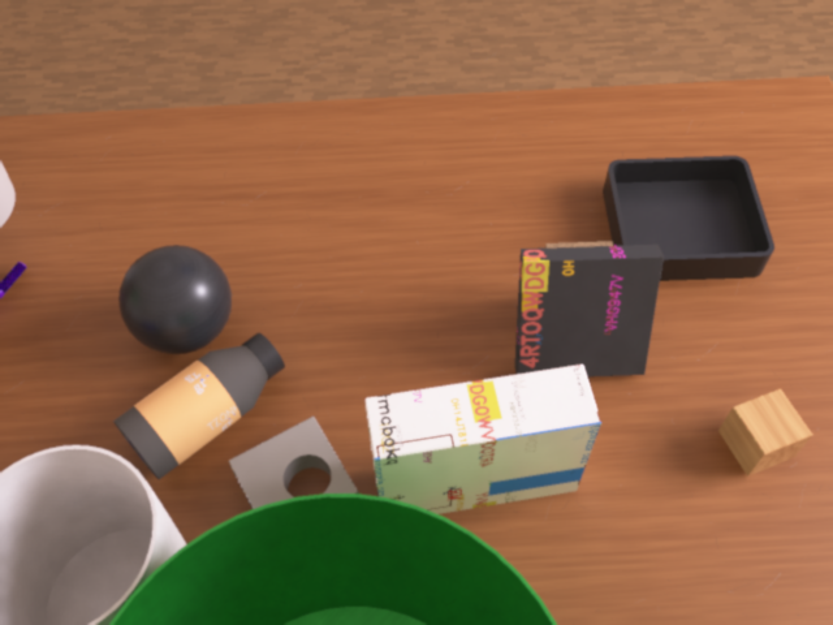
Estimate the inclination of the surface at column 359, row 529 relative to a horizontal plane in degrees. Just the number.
86
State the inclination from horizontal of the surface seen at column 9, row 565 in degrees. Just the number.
89
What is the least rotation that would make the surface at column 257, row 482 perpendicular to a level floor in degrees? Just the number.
90
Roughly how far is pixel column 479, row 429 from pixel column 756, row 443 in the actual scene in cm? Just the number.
18.6
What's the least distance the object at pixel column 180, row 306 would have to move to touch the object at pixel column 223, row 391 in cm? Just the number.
0.9
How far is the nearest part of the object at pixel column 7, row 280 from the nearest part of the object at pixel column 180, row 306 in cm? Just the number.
10.3
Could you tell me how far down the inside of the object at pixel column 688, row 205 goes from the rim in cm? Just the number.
2.3
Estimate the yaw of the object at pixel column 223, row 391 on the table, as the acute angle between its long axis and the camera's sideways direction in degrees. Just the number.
43
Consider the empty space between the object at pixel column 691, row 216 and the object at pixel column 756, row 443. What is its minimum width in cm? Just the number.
10.9
